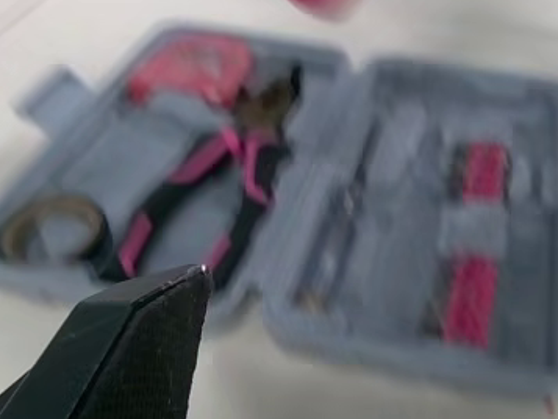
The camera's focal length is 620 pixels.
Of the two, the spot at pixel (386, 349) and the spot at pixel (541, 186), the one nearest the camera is the spot at pixel (386, 349).
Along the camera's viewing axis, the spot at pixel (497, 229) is 256 mm out.
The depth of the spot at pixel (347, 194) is 282 mm.
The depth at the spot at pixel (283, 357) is 230 mm.
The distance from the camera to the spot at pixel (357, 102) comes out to 328 mm.
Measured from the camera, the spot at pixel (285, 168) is 298 mm away.
